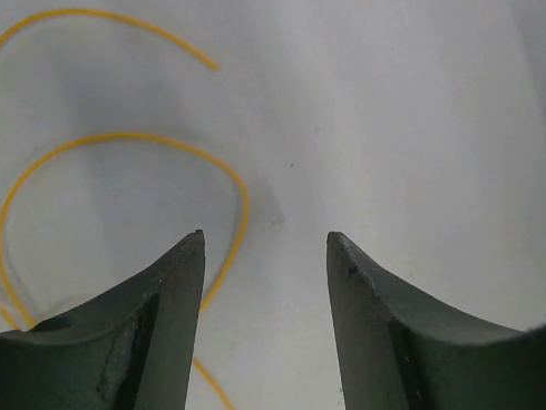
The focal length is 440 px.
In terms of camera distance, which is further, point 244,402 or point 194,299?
point 244,402

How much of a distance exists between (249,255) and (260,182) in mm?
32

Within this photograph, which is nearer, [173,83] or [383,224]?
[173,83]

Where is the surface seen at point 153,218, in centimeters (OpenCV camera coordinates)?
(-5.0, 0.6, 18.0)

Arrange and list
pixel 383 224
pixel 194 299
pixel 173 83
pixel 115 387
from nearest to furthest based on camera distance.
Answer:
pixel 115 387 < pixel 194 299 < pixel 173 83 < pixel 383 224

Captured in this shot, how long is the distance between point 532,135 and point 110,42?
0.184 metres

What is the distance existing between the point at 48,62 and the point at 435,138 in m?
0.162

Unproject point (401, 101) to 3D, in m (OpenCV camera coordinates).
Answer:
(0.055, -0.044, 0.184)

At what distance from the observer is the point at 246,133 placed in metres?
0.179

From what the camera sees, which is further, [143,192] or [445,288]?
[445,288]

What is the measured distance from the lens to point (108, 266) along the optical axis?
182 mm

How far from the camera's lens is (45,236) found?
176 mm

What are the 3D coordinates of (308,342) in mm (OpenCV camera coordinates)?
(16, 62, 199)

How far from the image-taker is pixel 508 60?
187 millimetres

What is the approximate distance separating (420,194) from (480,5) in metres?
0.084

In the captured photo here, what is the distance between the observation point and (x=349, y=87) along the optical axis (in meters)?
0.181

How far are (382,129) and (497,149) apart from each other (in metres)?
0.054

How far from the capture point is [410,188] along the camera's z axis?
0.629 feet

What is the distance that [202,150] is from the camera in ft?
0.584

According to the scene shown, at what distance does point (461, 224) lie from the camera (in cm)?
19.8

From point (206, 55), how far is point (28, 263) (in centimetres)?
11.2

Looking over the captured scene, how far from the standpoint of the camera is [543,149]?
0.196 m

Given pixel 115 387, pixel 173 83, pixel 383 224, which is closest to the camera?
pixel 115 387
